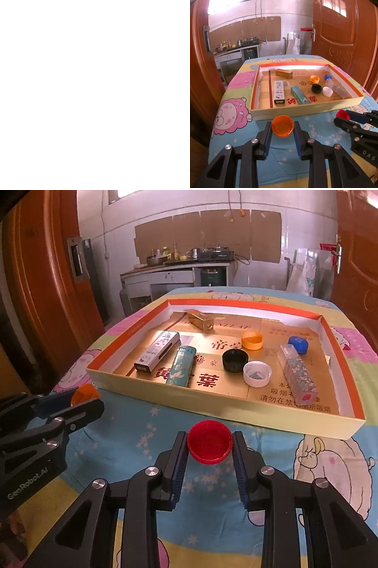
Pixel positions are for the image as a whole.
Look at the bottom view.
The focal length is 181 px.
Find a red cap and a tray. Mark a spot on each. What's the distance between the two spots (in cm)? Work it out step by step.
Red cap: at (209, 441), depth ≈ 11.9 cm
Tray: at (273, 416), depth ≈ 13.7 cm
Gap in the image plane ≈ 5.2 cm
Depth gap = 13.7 − 11.9 = 1.8 cm
Straight-line distance = √(gap in the image plane² + depth gap²) = √(5.2² + 1.8²) = 5.5 cm
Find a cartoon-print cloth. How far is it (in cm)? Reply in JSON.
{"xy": [331, 461], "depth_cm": 12.1}
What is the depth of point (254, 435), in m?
0.146
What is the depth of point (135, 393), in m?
0.175
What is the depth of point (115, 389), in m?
0.184
